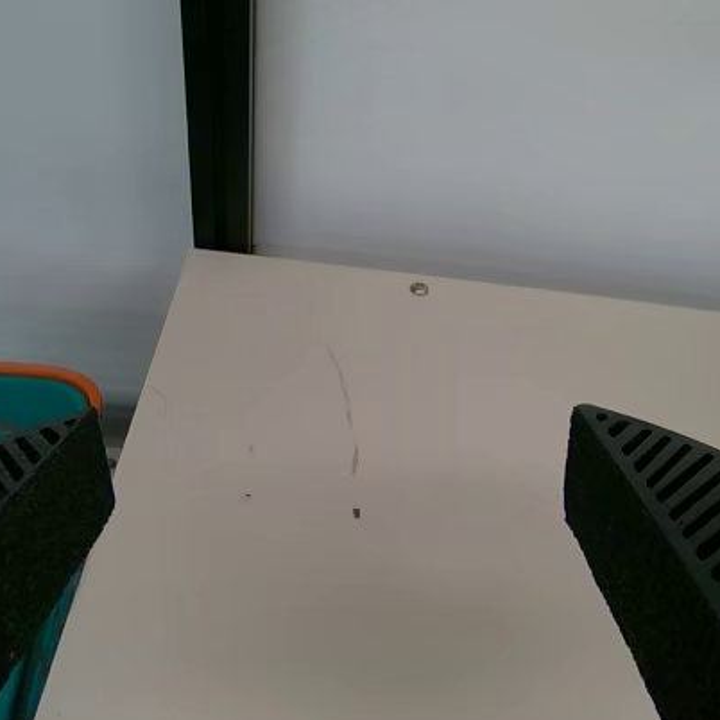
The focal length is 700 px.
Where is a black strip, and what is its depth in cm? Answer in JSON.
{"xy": [231, 196], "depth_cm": 49.1}
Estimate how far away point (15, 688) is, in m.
0.307
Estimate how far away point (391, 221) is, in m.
0.549
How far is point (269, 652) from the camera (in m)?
0.315
